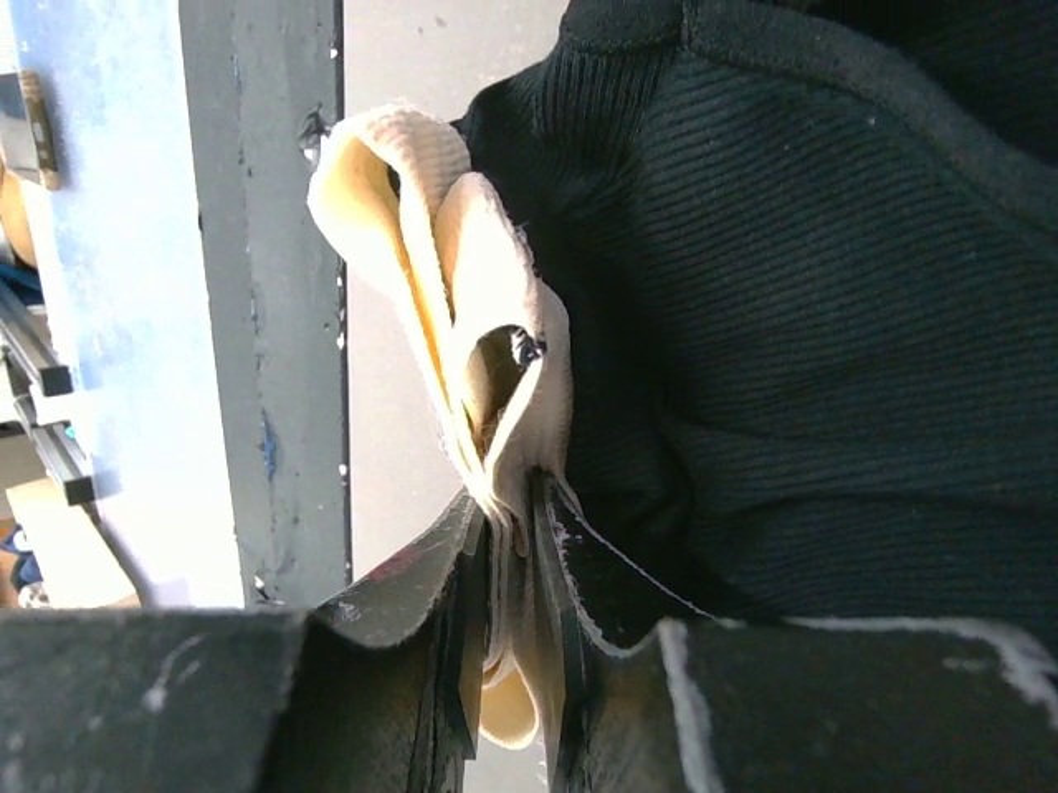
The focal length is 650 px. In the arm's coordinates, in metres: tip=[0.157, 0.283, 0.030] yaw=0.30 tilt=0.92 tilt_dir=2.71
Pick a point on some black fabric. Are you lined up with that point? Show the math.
Black fabric: at (787, 213)
Going straight down, the gripper lands at: (573, 463)
Error right in the picture ≈ 0.053 m
Error up in the picture ≈ 0.063 m
Picture right, in the arm's axes = (cos(yaw), sin(yaw)) = (cos(0.30), sin(0.30)) = (0.955, 0.296)
Picture up, in the arm's axes = (-sin(yaw), cos(yaw)) = (-0.296, 0.955)
Move = error right × picture right + error up × picture up = 0.053 × (0.955, 0.296) + 0.063 × (-0.296, 0.955) = (0.032, 0.076) m
Goal = tip + move = (0.157, 0.283) + (0.032, 0.076) = (0.189, 0.359) m
Length of the move = √(0.032² + 0.076²) = 0.082 m
Lined up (within 0.02 m)? 0.082 ≥ 0.02, so no
